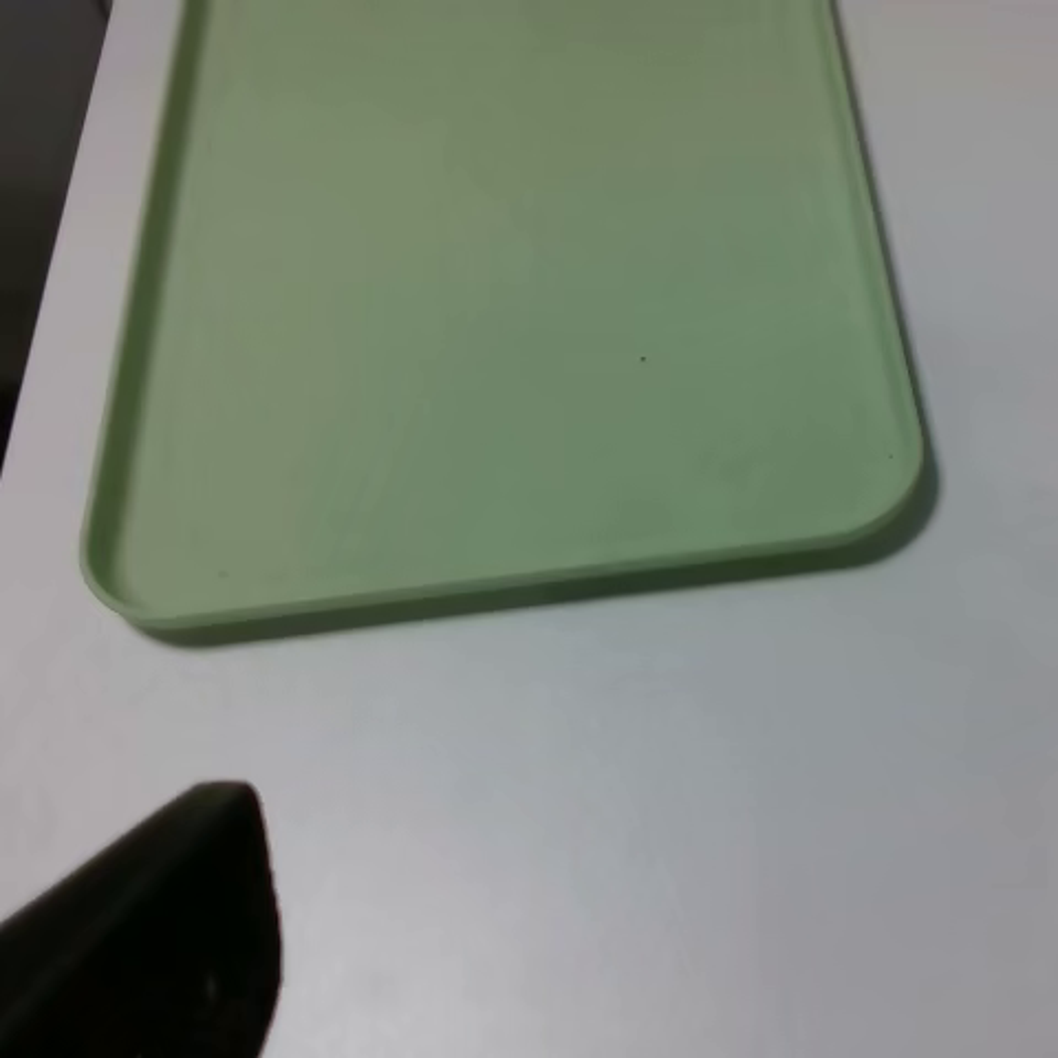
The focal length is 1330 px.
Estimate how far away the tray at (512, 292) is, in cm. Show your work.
Physical span ≈ 25.7 cm
Edge pixels: (126, 315), (893, 315)
Span in the image = 893 - 126 = 767 px
Depth = focal length · physical span / span in the image = 1330 · 25.7 / 767 = 44.6 cm
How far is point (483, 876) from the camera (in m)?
0.36
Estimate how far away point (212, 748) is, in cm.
38.3
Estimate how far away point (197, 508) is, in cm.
41.9
